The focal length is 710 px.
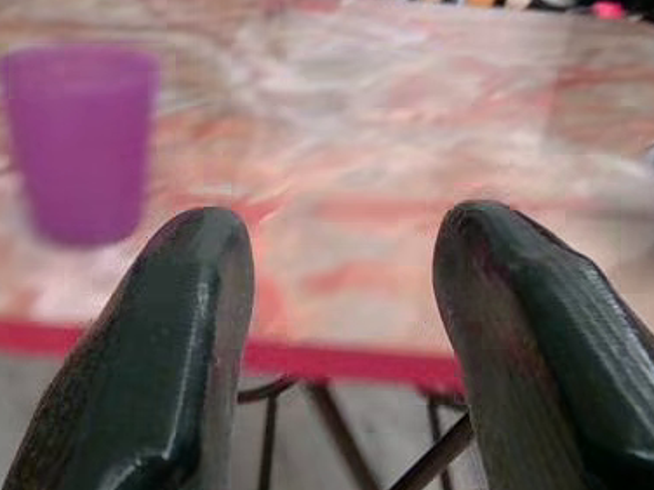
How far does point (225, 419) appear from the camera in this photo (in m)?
0.073

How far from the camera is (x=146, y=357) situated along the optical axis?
63mm

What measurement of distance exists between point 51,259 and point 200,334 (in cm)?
28.6

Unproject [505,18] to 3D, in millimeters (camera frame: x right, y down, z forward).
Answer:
(263, -338, 1034)

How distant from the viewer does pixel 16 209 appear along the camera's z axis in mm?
367

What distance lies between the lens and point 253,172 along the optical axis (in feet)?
1.427

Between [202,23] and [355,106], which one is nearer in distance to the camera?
[355,106]

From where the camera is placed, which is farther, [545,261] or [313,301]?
[313,301]

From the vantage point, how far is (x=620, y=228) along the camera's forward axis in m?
0.411

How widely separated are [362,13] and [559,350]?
97.1 centimetres

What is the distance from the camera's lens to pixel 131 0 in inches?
35.82

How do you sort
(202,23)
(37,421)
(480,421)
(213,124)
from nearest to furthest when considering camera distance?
(37,421)
(480,421)
(213,124)
(202,23)

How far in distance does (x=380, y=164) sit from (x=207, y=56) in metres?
0.295

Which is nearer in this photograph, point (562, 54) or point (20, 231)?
point (20, 231)

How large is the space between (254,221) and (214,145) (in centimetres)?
11.3

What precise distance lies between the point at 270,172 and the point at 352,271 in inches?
4.71

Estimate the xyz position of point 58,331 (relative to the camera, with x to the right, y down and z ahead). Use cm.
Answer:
(-11.2, 3.5, 29.0)

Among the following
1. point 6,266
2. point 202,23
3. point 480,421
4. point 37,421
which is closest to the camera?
point 37,421

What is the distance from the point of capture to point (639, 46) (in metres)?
0.941

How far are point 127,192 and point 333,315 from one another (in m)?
0.112

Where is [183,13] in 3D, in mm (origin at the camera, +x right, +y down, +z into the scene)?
(-185, -297, 871)

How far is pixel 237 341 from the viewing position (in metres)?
0.085

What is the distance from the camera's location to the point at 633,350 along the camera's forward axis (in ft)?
0.217
